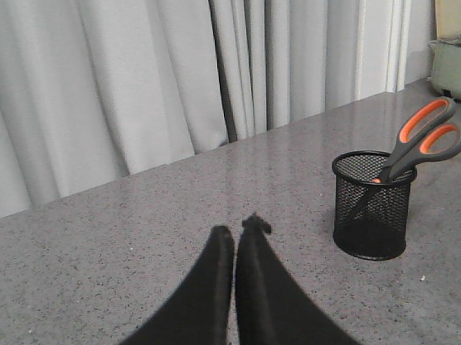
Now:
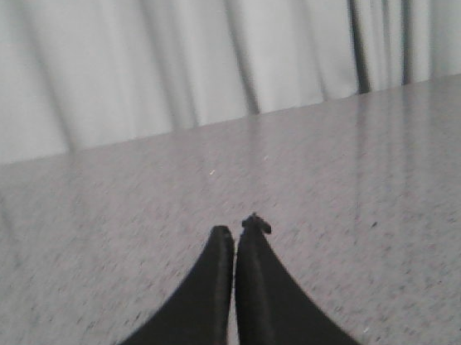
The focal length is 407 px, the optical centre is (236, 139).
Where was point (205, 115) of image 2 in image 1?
[67, 185]
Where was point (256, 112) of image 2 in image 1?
[126, 174]
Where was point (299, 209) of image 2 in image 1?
hidden
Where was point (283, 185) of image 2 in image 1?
[149, 291]
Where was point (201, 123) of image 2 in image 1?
[63, 194]
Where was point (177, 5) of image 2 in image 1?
[28, 74]
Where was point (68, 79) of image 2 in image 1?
out of view
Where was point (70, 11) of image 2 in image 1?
out of view
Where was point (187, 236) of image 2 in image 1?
out of view
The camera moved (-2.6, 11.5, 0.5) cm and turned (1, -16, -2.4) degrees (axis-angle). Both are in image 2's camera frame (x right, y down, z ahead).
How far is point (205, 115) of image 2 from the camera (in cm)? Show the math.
Same point in image 1: (67, 185)
Lens distortion: small
Corrected for the turn = (67, 185) rotated by (-1, 16, 2.4) degrees = (187, 184)
Shift in y = 184 - 115 = 69 px
Pixels from centre = 184 - 139 = 45 px
Depth = (focal length * move down - pixels from centre * move ahead) / shift = (407 * 11.5 - 45 * 0.5) / 69 = (4680.5 - 22.5) / 69 = 4658 / 69 = 67.5 cm
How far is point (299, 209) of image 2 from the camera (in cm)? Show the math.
Same point in image 1: hidden, so can't triangulate
Depth by eye ≈ 37.4 cm
